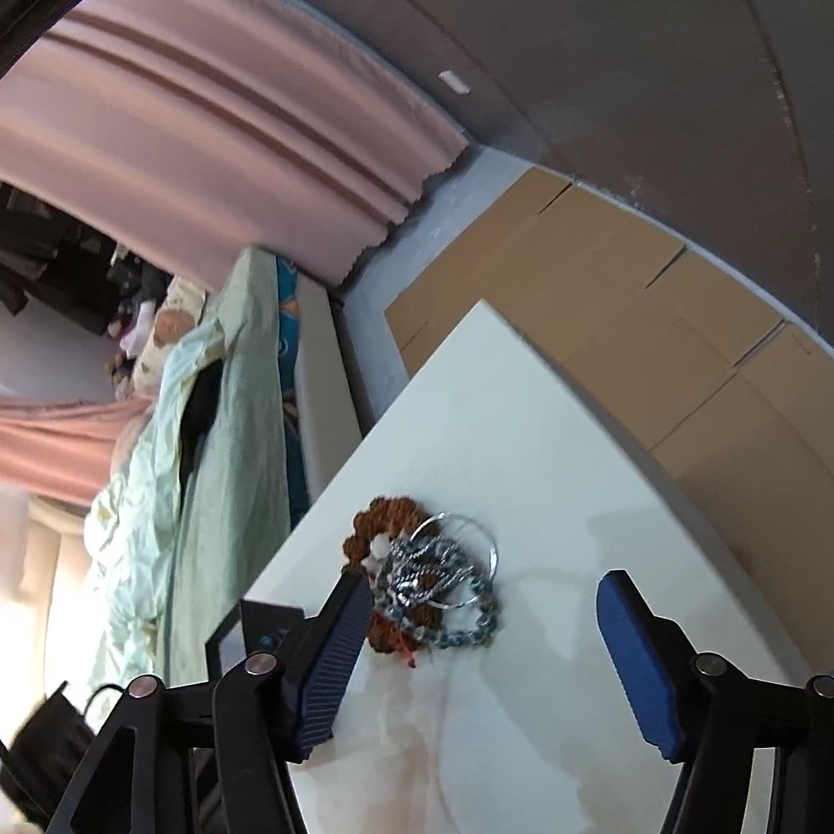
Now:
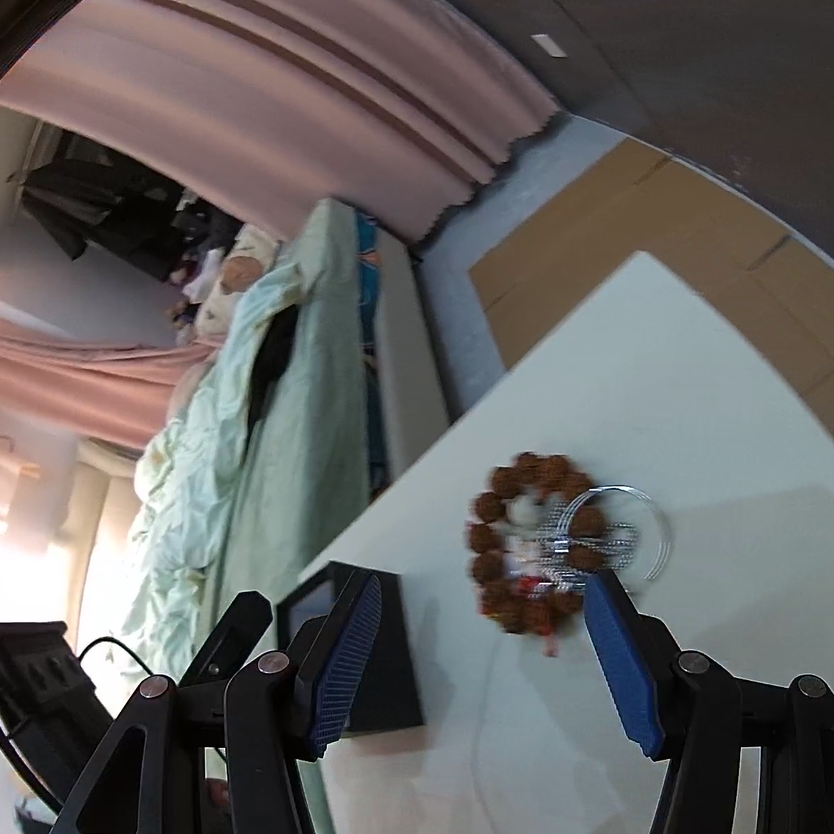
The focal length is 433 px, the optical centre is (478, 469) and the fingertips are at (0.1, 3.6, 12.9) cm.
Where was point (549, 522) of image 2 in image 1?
[396, 556]
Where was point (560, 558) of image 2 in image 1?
[405, 586]
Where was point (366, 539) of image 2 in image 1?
[278, 579]
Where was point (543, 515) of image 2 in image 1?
[393, 550]
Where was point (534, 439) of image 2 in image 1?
[393, 482]
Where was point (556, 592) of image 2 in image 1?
[406, 616]
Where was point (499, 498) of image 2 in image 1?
[362, 538]
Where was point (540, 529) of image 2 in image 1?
[392, 562]
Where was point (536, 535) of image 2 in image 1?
[390, 567]
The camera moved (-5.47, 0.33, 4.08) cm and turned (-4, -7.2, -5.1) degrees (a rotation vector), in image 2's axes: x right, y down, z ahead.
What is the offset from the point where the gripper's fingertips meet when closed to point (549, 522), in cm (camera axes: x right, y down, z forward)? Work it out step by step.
In image 1: (396, 556)
Lens distortion: small
With the camera's turn undone = (396, 556) rotated by (4, 7.2, 5.1) degrees = (446, 519)
Disparity in x = 446 - 549 = -103 px
Pixels from centre = 446 - 478 = -32 px
Depth = (focal length * move right - pixels from centre * move ahead) / disparity = (433 * (-5.47) - (-32) * 4.08) / (-103) = (-2368.51 - (-130.56)) / (-103) = -2237.95 / (-103) = 21.7 cm
Right of the camera = (x - centre x) * depth / focal length = (549 - 478) * 21.7 / 433 = 3.6 cm
Down from the camera = (y - centre y) * depth / focal length = (522 - 469) * 21.7 / 433 = 2.7 cm
From the fingertips = (right, down, depth) - fingertips = (3.6, 2.7, 21.7) - (0.1, 3.6, 12.9) = (3.5, -0.9, 8.8) cm
Between the fingers? no
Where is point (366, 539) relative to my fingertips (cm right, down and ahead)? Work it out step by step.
In image 1: (278, 579)
Lens distortion: too large to triangulate
Estimated depth ≈ 35.6 cm
Right of the camera ≈ -9.5 cm
Down from the camera ≈ 5.9 cm
From the fingertips = (right, down, depth) - fingertips = (-9.5, 5.9, 35.6) - (0.1, 3.6, 12.9) = (-9.6, 2.3, 22.7) cm
Between the fingers? no
